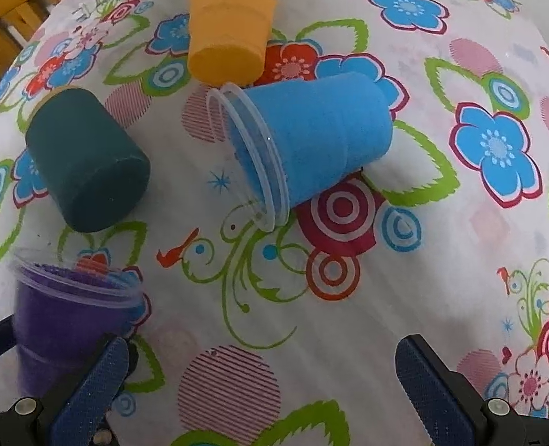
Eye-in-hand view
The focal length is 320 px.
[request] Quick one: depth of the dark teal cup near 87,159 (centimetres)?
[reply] approximately 15.9 cm
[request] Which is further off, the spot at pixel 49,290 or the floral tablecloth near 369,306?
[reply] the floral tablecloth near 369,306
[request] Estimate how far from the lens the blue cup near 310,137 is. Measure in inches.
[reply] approximately 5.4 in
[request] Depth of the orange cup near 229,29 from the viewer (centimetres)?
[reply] approximately 18.4 cm
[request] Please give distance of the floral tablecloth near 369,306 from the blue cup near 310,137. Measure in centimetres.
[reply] approximately 9.2 cm
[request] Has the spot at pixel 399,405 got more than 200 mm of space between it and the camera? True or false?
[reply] false
